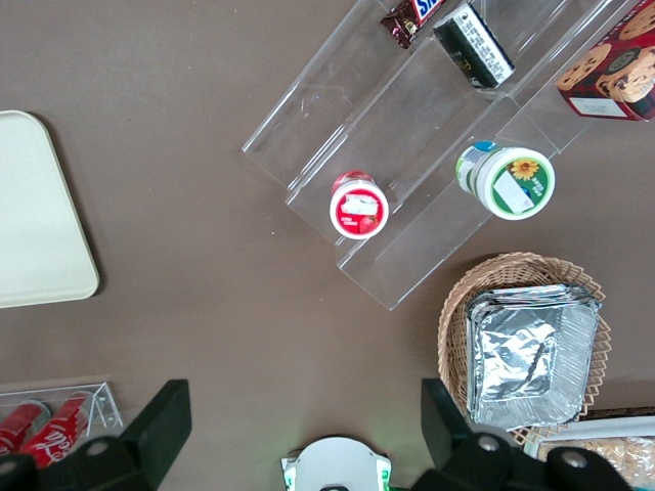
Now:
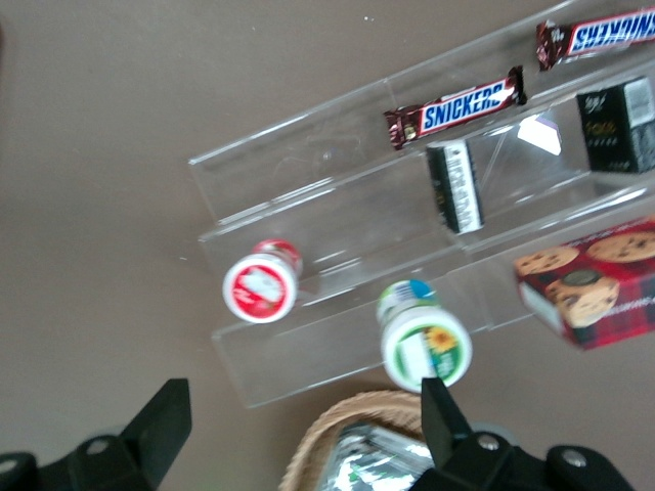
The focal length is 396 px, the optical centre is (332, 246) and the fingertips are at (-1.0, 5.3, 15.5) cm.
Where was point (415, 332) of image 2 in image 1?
[501, 172]
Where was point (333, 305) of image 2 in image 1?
[417, 202]
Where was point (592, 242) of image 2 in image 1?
[620, 30]
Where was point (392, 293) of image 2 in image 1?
[464, 161]
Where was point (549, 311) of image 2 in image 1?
[605, 104]
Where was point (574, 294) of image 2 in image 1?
[622, 76]
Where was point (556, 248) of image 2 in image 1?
[588, 53]
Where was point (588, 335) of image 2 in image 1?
[649, 102]
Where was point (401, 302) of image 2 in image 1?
[476, 162]
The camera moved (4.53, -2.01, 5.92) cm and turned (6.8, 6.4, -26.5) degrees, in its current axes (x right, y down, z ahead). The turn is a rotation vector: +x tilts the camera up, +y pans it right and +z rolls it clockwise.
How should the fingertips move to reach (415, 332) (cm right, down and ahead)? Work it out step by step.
Same point in image 1: (501, 172)
Lens distortion: small
Without the rotation = (501, 172) rotated by (-6.8, -6.4, 26.5) degrees = (456, 289)
Parallax in y = 289 - 332 = -43 px
Pixels from centre = 289 - 246 = 43 px
Depth = (focal length × move down - pixels from centre × move ahead) / parallax = (396 × (-2.01) - 43 × 5.92) / (-43) = (-795.96 - 254.56) / (-43) = -1050.52 / (-43) = 24.4 cm
Right of the camera = (x - centre x) × depth / focal length = (415 - 332) × 24.4 / 396 = 5.1 cm
Down from the camera = (y - centre y) × depth / focal length = (332 - 246) × 24.4 / 396 = 5.3 cm
Offset = (right, down, depth) - fingertips = (5.1, 5.3, 24.4) - (-1.0, 5.3, 15.5) = (6.1, 0.0, 8.9) cm
Would the fingertips close on that exact spot? no
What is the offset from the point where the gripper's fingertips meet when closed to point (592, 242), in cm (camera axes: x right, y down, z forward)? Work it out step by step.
Same point in image 1: (620, 30)
Lens distortion: small, but the point shifts too little to triangulate reliably
Estimated depth ≈ 29.7 cm
Right of the camera ≈ 19.7 cm
Down from the camera ≈ -0.2 cm
Offset = (right, down, depth) - fingertips = (19.7, -0.2, 29.7) - (-1.0, 5.3, 15.5) = (20.7, -5.5, 14.2) cm
Would the fingertips close on that exact spot? no
